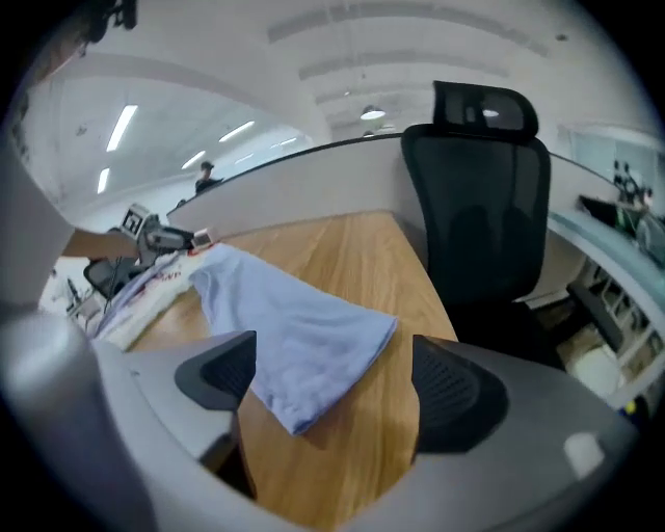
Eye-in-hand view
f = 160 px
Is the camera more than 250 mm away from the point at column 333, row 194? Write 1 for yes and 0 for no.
1

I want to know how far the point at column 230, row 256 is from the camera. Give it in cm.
around 37.7 cm

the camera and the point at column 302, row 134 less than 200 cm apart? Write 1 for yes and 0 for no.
0

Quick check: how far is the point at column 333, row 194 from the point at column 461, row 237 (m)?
around 0.443 m

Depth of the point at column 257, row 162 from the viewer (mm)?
around 4704 mm

